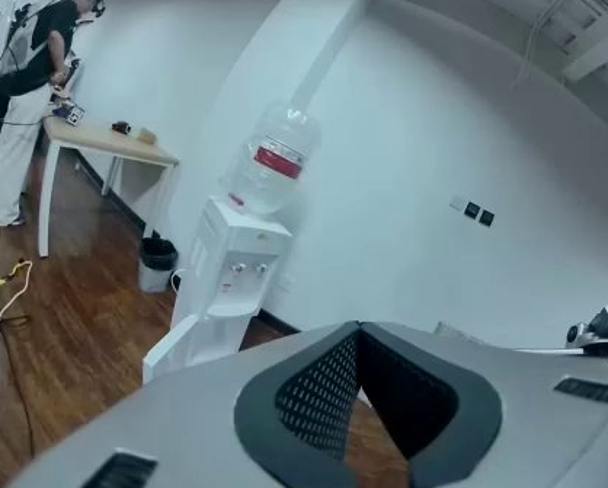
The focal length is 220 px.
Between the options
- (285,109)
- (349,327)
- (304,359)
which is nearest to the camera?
(304,359)

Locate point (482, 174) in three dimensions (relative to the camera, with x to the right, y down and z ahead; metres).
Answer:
(1.107, -0.424, 1.031)

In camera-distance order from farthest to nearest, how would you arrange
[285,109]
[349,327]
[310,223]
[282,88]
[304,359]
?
[310,223] → [282,88] → [285,109] → [349,327] → [304,359]

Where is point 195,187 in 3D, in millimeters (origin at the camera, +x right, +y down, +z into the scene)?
(-685, -331, 1337)

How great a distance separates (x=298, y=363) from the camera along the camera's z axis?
0.252 feet

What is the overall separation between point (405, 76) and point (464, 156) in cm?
67.6

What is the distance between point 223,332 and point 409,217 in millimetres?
1237

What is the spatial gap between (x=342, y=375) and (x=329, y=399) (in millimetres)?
12

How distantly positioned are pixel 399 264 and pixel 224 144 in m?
1.28

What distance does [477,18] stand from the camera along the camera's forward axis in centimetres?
72.0

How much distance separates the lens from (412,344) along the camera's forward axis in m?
0.08

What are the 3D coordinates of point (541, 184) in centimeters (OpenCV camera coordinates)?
(158.4, -36.0, 88.7)

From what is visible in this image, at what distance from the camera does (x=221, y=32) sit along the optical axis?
134.6 cm

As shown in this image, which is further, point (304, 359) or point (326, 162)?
point (326, 162)

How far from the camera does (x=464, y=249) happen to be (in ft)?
3.74

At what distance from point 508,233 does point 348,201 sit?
1104 millimetres

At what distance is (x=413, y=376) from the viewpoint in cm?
6.7

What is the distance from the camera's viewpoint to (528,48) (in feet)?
2.06

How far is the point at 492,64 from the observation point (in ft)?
2.76

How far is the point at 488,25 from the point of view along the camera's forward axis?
0.71 m

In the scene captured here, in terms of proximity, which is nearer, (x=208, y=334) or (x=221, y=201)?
(x=221, y=201)

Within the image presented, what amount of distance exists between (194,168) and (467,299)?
1.95 metres

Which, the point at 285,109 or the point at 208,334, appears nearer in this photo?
the point at 285,109
